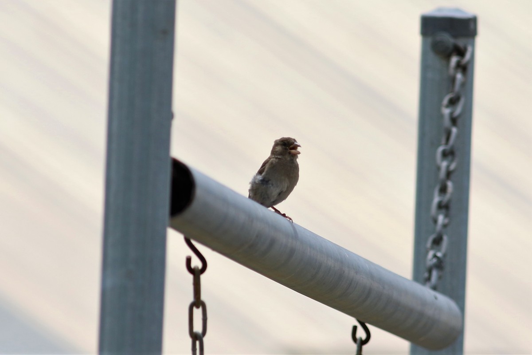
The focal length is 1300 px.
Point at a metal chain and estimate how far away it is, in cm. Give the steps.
Location: (445, 166)
Edges: (430, 287), (460, 47)
Size in pixels = √((460 - 430)² + (287 - 47)²) = 242 px
True size ≈ 34.5 cm
Distance = focal length × true size / size in pixels = 1300 × 34.5 / 242 = 185.3 cm
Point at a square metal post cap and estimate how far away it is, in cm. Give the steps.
Location: (449, 22)
Edges: (421, 21), (476, 24)
Size in pixels = √((476 - 421)² + (24 - 21)²) = 55 px
True size ≈ 8.0 cm
Distance = focal length × true size / size in pixels = 1300 × 8.0 / 55 = 189.1 cm
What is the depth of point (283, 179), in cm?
238.4
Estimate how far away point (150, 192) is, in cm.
118.9
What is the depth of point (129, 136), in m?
1.188
